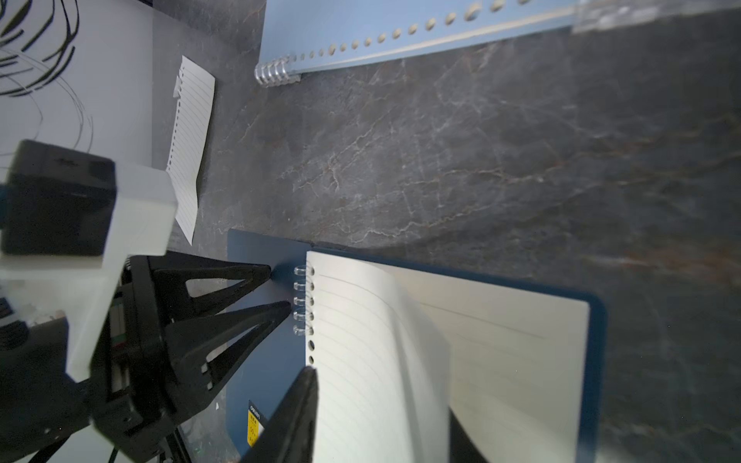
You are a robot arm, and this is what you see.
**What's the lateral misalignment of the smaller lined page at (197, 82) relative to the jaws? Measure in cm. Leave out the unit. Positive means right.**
-21.4

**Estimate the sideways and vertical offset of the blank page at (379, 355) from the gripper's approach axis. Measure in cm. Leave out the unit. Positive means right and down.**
[0.8, 3.5]

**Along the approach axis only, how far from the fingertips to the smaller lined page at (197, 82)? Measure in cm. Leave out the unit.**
30.9

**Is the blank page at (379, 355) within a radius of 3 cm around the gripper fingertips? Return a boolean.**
False

